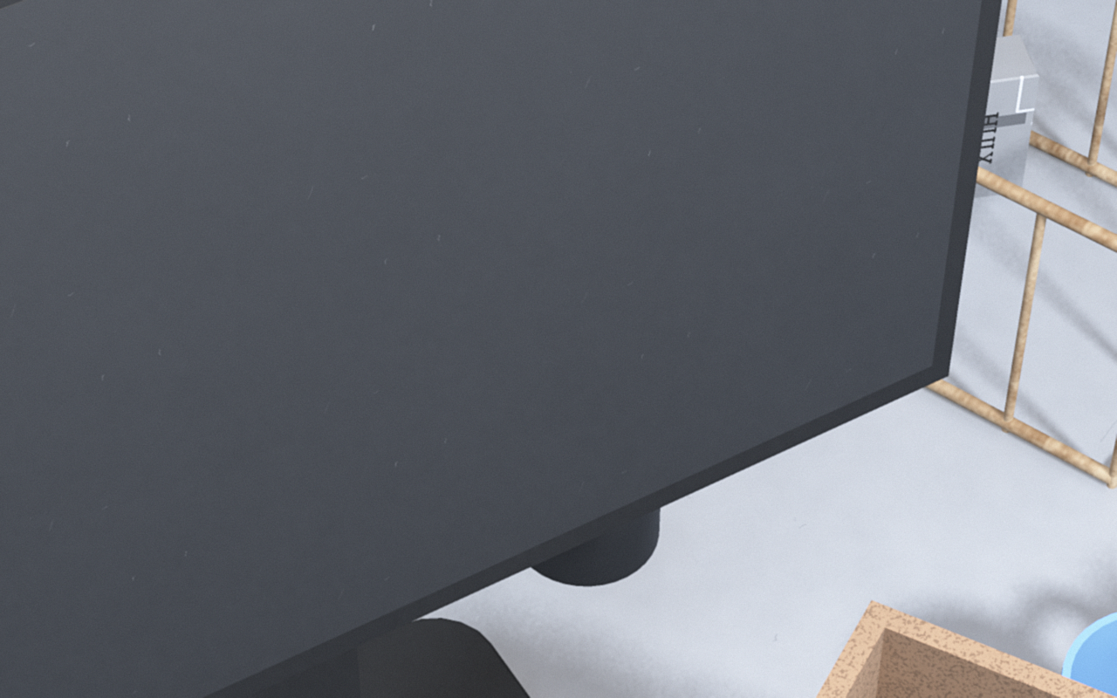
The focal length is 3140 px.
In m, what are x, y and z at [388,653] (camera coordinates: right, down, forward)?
(-0.066, 0.118, 1.215)

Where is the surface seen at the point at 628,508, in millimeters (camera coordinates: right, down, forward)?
(24, 55, 1092)

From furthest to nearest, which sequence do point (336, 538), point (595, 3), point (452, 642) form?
1. point (452, 642)
2. point (336, 538)
3. point (595, 3)

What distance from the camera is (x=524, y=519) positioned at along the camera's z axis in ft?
3.487

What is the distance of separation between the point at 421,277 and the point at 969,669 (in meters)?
0.225

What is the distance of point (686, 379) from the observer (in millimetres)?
1059

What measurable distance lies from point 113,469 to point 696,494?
15.78 inches

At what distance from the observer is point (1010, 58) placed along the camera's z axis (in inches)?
53.65

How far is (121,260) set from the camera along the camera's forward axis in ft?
2.877

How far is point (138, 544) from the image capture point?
3.159 ft

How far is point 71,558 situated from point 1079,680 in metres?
0.393

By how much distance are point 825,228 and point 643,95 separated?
0.120 metres

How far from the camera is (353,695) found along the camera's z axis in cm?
109.6

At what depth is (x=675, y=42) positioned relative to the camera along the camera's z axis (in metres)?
0.941

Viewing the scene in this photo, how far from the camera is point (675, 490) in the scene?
1.101m

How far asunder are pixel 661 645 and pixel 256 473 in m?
0.305

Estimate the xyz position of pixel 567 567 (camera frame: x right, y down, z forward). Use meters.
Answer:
(0.004, 0.087, 1.246)

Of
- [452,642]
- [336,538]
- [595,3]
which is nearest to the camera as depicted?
[595,3]

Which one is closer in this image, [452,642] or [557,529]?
[557,529]

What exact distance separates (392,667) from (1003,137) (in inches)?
14.85

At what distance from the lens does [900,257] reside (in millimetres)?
1079

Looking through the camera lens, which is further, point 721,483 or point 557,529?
point 721,483

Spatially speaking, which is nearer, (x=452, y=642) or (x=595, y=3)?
(x=595, y=3)
